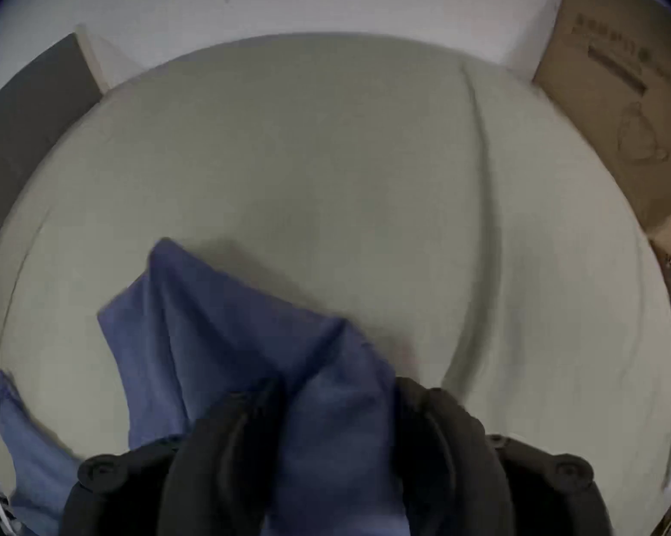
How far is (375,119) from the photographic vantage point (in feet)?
0.512

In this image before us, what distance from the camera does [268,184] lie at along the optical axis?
0.129 metres

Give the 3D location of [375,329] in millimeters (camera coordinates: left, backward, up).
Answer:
(-16, -95, -24)

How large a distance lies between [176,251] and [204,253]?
0.015 meters

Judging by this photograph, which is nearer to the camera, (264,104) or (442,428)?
(442,428)

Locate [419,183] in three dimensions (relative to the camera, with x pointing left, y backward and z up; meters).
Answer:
(-0.047, -0.128, 0.048)

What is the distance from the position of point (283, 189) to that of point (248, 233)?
32 millimetres

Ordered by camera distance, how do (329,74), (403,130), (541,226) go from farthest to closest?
(329,74) → (403,130) → (541,226)

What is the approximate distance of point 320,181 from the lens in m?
0.129

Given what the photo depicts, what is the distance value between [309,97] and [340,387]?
21.0cm

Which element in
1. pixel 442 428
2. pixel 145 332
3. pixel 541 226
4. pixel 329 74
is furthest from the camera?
pixel 329 74

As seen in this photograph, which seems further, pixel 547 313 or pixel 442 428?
pixel 547 313

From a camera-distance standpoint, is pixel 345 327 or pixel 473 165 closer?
pixel 345 327

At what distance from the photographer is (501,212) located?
120 millimetres

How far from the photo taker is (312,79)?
0.628 ft

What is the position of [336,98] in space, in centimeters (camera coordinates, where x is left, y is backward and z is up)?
(-0.1, -17.1, 14.0)

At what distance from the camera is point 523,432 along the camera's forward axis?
2.77 inches

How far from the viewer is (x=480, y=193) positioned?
0.126 m

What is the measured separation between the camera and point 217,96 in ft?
0.616

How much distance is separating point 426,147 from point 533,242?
0.090 metres

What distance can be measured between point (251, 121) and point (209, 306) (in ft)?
0.473

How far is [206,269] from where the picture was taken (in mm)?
102

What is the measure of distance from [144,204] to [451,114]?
0.804ft
